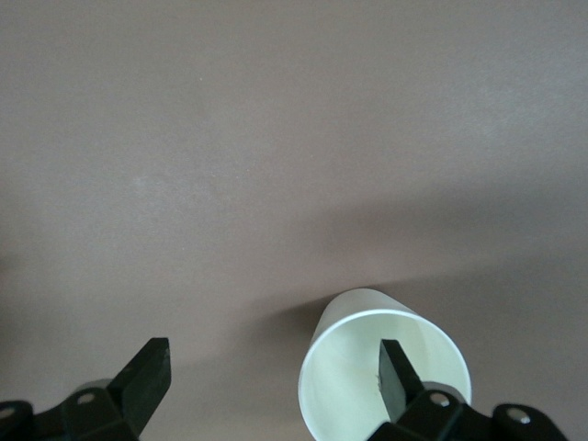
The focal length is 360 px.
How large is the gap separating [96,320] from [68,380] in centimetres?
5.0

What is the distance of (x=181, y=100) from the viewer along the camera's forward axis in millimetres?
240

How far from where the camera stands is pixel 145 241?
0.246 metres

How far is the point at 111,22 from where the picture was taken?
23.8 centimetres

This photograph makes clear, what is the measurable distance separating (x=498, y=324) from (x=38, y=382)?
0.327 m

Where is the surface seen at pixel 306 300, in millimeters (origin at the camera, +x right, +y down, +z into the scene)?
(6, 52, 244)

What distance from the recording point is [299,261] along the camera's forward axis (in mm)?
242

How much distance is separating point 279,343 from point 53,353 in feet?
0.536

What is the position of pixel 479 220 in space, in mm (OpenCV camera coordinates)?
(121, -2, 236)

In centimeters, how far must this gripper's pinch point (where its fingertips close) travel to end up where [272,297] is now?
8.2

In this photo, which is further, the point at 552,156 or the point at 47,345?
the point at 47,345

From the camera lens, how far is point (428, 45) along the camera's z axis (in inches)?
9.09

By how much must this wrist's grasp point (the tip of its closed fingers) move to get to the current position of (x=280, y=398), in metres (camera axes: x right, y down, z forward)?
(-0.001, 0.060, 0.084)

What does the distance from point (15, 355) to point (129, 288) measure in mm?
99

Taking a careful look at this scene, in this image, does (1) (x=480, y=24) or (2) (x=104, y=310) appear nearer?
(1) (x=480, y=24)

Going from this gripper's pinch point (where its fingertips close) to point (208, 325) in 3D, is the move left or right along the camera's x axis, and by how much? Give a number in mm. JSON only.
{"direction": "left", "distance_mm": 52}

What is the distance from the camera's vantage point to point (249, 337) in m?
0.247

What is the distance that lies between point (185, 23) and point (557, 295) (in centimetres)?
30.9

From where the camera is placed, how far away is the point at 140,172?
0.243 m

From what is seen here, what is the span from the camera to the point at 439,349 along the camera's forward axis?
0.593ft

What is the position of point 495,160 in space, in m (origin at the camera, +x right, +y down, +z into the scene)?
(0.131, -0.042, 0.233)

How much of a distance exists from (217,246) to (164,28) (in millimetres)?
151

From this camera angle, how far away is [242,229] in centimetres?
24.3

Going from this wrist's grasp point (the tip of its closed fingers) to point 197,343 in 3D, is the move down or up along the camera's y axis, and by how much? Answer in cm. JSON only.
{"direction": "down", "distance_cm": 2.1}
